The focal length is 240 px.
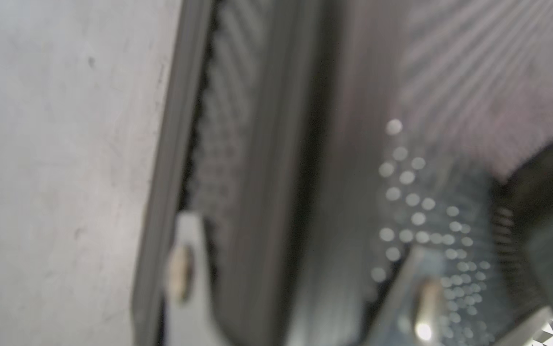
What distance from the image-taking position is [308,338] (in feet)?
0.18

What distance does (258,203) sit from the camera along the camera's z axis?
5.1cm

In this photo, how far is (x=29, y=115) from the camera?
0.170 feet

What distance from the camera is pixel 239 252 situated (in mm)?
52

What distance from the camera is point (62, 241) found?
0.06 meters

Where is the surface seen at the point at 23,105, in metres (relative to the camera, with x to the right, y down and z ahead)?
(-0.052, -0.013, 0.051)

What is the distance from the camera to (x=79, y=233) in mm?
58

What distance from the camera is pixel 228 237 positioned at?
53 mm

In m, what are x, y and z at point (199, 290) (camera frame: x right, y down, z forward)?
(-0.017, 0.025, 0.054)

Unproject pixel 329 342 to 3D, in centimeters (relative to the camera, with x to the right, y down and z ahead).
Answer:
(1.3, 3.8, 5.7)

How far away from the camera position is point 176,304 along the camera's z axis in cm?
5.6

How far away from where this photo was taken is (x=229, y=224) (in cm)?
5.3
